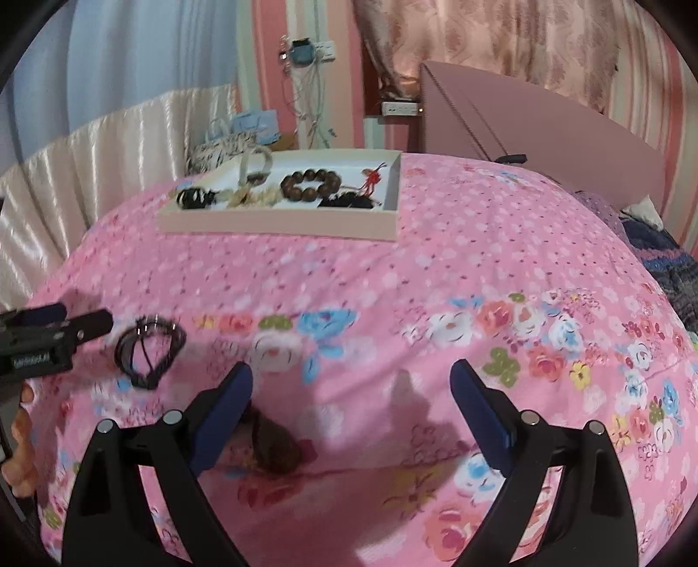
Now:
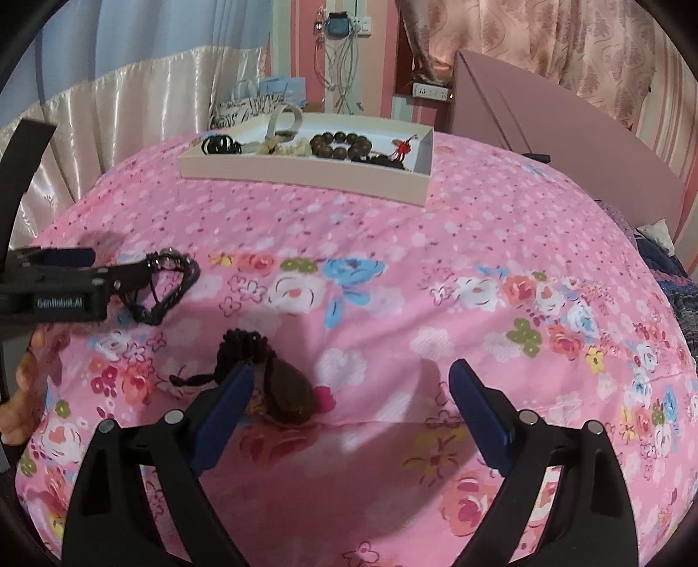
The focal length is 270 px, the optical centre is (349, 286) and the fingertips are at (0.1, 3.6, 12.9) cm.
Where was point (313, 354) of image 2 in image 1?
[294, 410]
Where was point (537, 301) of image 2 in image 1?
[514, 326]
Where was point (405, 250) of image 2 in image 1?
[377, 293]
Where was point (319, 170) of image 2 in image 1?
[289, 218]
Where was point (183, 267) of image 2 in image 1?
[170, 332]
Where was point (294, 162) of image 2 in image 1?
[264, 213]
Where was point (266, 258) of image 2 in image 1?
[245, 318]
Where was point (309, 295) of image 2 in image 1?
[287, 353]
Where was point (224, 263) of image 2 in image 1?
[207, 326]
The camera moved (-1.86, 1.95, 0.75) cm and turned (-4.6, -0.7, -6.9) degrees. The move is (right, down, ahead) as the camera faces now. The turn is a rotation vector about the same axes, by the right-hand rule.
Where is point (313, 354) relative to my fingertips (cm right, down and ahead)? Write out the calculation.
Same point in image 1: (294, 410)
Lens distortion: too large to triangulate
Depth: about 14.0 cm
Right of the camera: about -1.9 cm
Down from the camera: about 3.7 cm
Offset = (right, down, depth) - fingertips = (-1.9, 3.7, 14.0) - (0.1, 3.6, 12.9) = (-2.0, 0.1, 1.1) cm
If I closed now, would that point be between the fingertips? maybe
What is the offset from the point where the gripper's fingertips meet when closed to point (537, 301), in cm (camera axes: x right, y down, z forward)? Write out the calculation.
Same point in image 1: (514, 326)
Lens distortion: too large to triangulate
Depth: about 16.8 cm
Right of the camera: about 14.2 cm
Down from the camera: about 1.1 cm
Offset = (right, down, depth) - fingertips = (14.2, 1.1, 16.8) - (0.1, 3.6, 12.9) = (14.1, -2.5, 3.9) cm
If I closed now, would that point be between the fingertips? no
